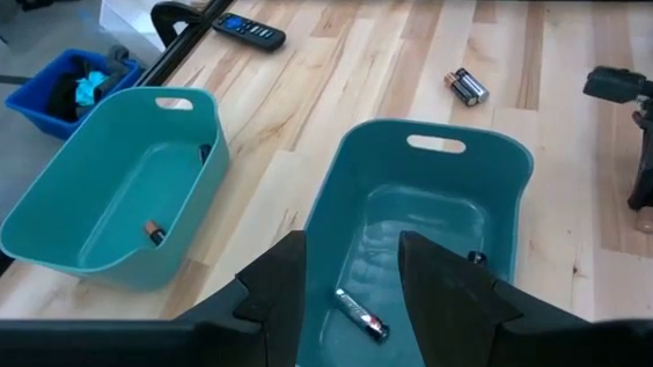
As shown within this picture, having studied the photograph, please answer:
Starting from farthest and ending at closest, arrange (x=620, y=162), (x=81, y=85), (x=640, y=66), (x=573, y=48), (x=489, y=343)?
(x=81, y=85), (x=573, y=48), (x=640, y=66), (x=620, y=162), (x=489, y=343)

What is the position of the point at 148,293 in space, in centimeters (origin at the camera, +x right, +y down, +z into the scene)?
(-16.7, 10.3, 34.5)

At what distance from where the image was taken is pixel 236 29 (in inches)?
22.30

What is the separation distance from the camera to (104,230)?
0.392 metres

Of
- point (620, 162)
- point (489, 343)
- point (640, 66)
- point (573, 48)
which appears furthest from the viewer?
point (573, 48)

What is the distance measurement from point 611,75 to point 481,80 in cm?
15.8

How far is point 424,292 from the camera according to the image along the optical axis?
0.087m

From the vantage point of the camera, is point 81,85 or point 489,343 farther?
point 81,85

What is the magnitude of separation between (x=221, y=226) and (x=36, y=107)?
7.017 feet

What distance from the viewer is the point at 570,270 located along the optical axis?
300mm

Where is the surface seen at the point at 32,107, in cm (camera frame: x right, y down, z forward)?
(-153.2, -39.9, 190.4)

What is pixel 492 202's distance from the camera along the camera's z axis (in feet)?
1.061

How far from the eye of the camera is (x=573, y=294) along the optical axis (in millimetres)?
288

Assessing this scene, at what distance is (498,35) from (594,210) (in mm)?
268

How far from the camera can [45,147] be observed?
6.435 ft

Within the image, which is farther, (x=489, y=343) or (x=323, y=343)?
(x=323, y=343)

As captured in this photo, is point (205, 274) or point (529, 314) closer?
point (529, 314)

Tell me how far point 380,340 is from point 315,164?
0.633 ft

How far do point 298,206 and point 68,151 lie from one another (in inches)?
9.33

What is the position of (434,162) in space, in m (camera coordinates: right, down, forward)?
(0.095, -0.018, 0.332)

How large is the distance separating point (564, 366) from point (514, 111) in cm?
41.2

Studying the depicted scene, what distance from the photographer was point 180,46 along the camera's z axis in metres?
0.573

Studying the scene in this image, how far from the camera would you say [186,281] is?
0.346 metres
